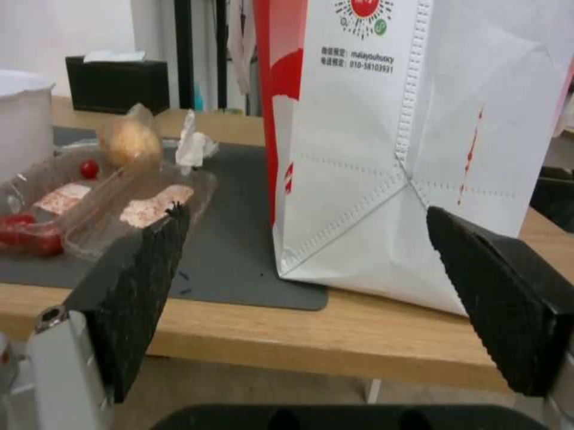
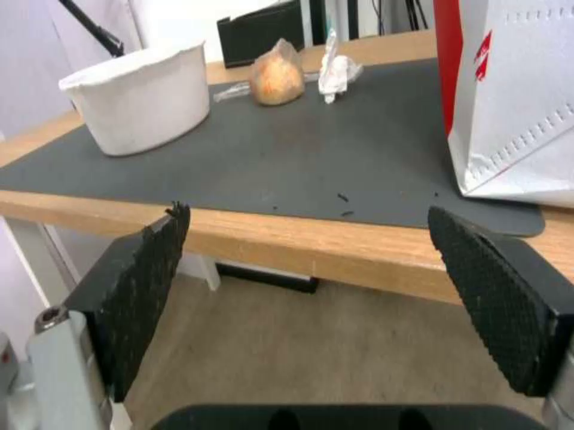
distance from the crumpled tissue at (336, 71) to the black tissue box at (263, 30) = 39.0cm
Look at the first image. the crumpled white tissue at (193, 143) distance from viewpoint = 49.1cm
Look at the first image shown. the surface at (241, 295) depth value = 26.9cm
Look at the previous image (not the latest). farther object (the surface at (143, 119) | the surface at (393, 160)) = the surface at (143, 119)
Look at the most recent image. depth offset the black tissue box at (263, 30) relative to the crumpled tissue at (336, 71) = 30.5cm
